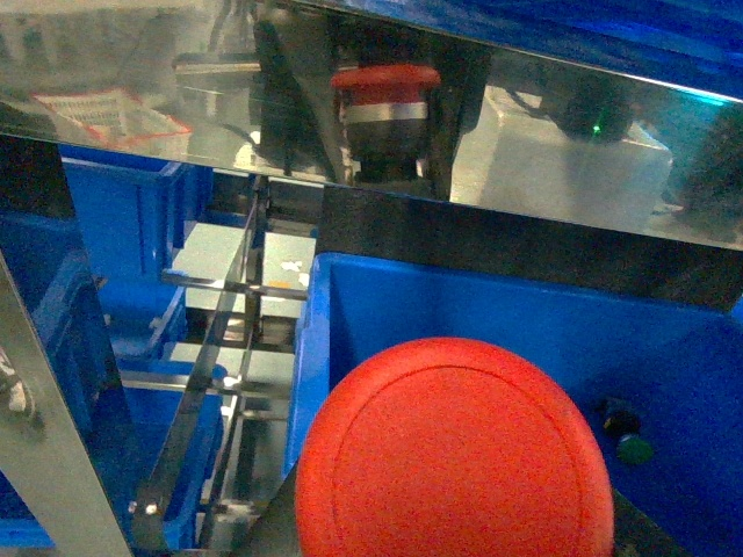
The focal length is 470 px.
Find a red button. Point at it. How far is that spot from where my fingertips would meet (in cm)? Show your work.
Where the fingertips would meet: at (422, 395), depth ≈ 10.0 cm
Red button: at (453, 453), depth ≈ 6.4 cm
Ahead = object depth - fingertip depth = 6.4 - 10.0 = -3.6 cm
Right of the fingertips ≈ 0.1 cm
Down from the fingertips ≈ 0.0 cm
Total distance = sqrt(ahead^2 + right^2 + down^2) = sqrt((-3.6)^2 + 0.1^2 + 0.0^2) = 3.6 cm
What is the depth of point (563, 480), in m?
0.064
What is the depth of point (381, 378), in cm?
6.6
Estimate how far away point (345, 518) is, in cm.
6.1
